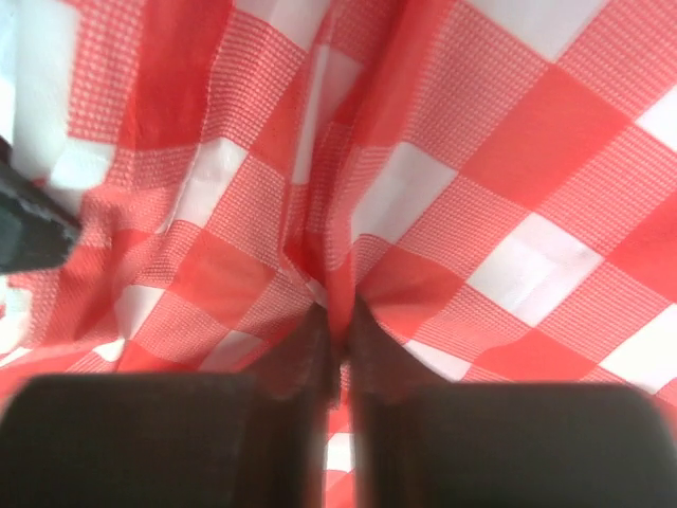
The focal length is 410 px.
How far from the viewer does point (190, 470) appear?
1.21 inches

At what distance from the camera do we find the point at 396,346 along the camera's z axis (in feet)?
0.314

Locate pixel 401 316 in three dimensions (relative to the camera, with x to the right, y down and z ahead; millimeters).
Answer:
(21, 21, 144)

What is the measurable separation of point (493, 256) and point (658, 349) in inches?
2.98

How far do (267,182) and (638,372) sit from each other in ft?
0.496

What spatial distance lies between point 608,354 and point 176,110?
163 millimetres

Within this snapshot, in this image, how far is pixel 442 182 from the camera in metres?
0.123

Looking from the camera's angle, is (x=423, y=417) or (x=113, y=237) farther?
(x=113, y=237)

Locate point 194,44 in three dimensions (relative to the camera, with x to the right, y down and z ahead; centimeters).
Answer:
(-3.4, -4.8, 9.6)

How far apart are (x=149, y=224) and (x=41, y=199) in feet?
0.106

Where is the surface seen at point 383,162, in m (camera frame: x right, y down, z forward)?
(0.012, -0.027, 0.120)

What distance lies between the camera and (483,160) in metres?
0.119

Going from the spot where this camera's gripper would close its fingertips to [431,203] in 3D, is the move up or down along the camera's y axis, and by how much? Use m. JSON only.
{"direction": "up", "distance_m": 0.033}

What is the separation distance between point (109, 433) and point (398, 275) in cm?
11.3

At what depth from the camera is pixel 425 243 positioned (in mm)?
133

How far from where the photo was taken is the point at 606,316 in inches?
5.67

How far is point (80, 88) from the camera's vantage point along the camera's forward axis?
0.083m

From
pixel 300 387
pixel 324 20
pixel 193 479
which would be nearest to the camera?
pixel 193 479

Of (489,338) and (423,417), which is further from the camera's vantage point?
(489,338)

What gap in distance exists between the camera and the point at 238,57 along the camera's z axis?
4.08 inches

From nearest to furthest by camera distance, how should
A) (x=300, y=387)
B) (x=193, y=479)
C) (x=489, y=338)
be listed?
(x=193, y=479)
(x=300, y=387)
(x=489, y=338)

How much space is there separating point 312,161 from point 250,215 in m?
0.025

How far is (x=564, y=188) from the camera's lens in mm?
124

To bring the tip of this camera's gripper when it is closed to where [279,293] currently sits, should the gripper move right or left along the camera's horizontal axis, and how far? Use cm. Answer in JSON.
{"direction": "left", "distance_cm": 1.9}

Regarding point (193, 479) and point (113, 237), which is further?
point (113, 237)

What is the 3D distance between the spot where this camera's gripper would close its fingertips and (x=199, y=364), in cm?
5.7

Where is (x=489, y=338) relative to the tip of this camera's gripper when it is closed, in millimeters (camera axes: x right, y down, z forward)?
(55, 13, 1)
